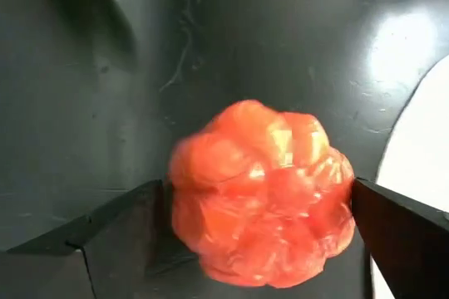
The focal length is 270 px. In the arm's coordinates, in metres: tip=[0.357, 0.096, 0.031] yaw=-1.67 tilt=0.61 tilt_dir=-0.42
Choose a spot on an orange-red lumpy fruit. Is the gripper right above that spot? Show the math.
Orange-red lumpy fruit: at (259, 195)
Spot straight below the gripper: (263, 193)
Gap right in the image ≈ -0.004 m
Gap up in the image ≈ -0.001 m
Image right, in the arm's axes = (cos(yaw), sin(yaw)) = (cos(-1.67), sin(-1.67)) = (-0.099, -0.995)
Image up, in the arm's axes = (-sin(yaw), cos(yaw)) = (0.995, -0.099)
Move = gap right × image right + gap up × image up = -0.004 × (-0.099, -0.995) + (-0.001) × (0.995, -0.099) = (-0.001, 0.004) m
Goal = tip + move = (0.357, 0.096) + (-0.001, 0.004) = (0.356, 0.100) m
Distance to move = √((-0.001)² + 0.004²) = 0.004 m
Lined up (within 0.02 m)? 0.004 < 0.02, so yes
